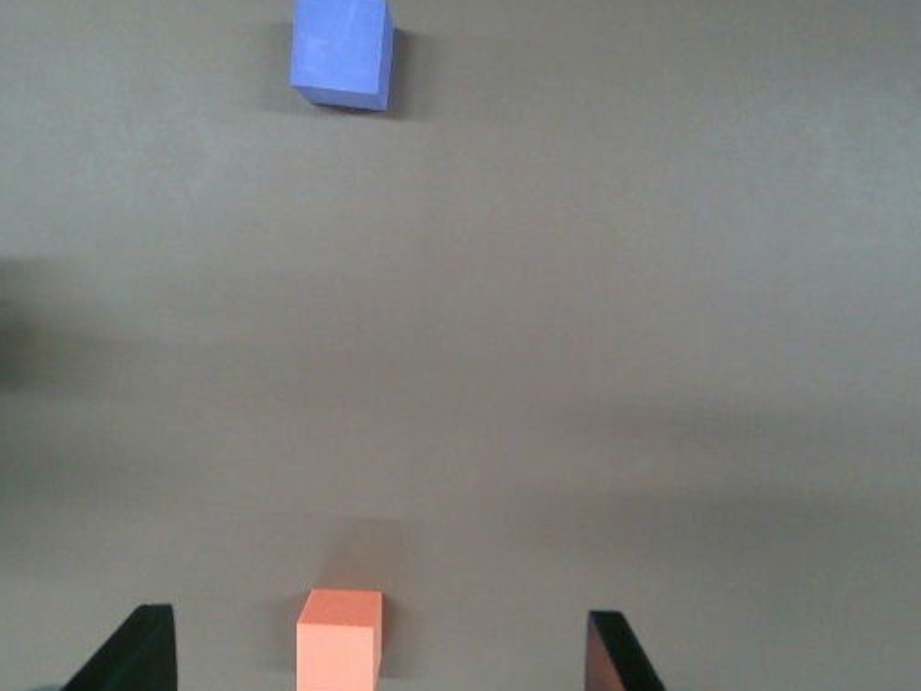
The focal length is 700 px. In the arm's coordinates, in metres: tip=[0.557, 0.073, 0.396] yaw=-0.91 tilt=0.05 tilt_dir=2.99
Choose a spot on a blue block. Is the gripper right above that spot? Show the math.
Blue block: at (342, 31)
Going straight down, the gripper lands at: (434, 368)
Error right in the image ≈ -0.055 m
Error up in the image ≈ 0.232 m
Image right, in the arm's axes = (cos(yaw), sin(yaw)) = (cos(-0.91), sin(-0.91)) = (0.614, -0.790)
Image up, in the arm's axes = (-sin(yaw), cos(yaw)) = (0.790, 0.614)
Move = error right × image right + error up × image up = -0.055 × (0.614, -0.790) + 0.232 × (0.790, 0.614) = (0.150, 0.186) m
Target = tip + move = (0.557, 0.073) + (0.150, 0.186) = (0.707, 0.259) m
Distance to move = √(0.150² + 0.186²) = 0.239 m
Lined up (within 0.02 m)? 0.239 ≥ 0.02, so no
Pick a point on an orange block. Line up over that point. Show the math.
Orange block: at (339, 628)
Going straight down, the gripper lands at: (434, 368)
Error right in the image ≈ -0.072 m
Error up in the image ≈ -0.191 m
Image right, in the arm's axes = (cos(yaw), sin(yaw)) = (cos(-0.91), sin(-0.91)) = (0.614, -0.790)
Image up, in the arm's axes = (-sin(yaw), cos(yaw)) = (0.790, 0.614)
Move = error right × image right + error up × image up = -0.072 × (0.614, -0.790) + (-0.191) × (0.790, 0.614) = (-0.195, -0.060) m
Target = tip + move = (0.557, 0.073) + (-0.195, -0.060) = (0.362, 0.013) m
Distance to move = √((-0.195)² + (-0.060)²) = 0.204 m
Already lined up (within 0.02 m)? 0.204 ≥ 0.02, so no
